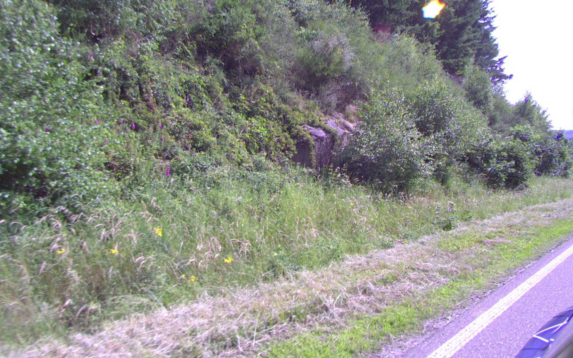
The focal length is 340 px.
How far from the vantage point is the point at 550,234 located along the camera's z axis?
816 cm

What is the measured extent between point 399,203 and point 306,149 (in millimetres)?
2998

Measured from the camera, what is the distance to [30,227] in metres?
4.01

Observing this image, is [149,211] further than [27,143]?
Yes

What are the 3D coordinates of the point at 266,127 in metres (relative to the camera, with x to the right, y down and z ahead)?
(-0.57, -1.43, 9.81)

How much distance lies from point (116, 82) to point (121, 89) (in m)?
0.35

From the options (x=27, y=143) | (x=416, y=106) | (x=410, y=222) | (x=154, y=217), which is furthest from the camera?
(x=416, y=106)

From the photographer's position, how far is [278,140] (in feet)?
32.0

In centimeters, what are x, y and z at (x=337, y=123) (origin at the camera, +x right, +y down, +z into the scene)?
(170, -178, 1160)

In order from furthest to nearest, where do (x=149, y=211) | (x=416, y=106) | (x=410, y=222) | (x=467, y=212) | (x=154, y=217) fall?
(x=416, y=106) → (x=467, y=212) → (x=410, y=222) → (x=154, y=217) → (x=149, y=211)

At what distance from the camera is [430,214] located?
1003 centimetres

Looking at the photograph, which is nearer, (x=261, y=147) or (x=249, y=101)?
(x=261, y=147)

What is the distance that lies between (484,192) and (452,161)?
2214mm

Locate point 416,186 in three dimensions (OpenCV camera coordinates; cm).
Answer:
(417, 24, 1141)

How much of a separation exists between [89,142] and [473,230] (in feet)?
27.6

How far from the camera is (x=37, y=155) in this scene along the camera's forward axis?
13.5 ft

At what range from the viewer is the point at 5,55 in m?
4.45

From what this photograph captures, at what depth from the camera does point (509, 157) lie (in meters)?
16.2

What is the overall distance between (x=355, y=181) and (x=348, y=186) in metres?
1.07

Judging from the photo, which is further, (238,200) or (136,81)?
(136,81)

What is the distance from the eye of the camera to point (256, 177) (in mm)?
8342

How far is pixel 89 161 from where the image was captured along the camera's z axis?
17.0ft

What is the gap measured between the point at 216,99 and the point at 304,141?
9.18 ft
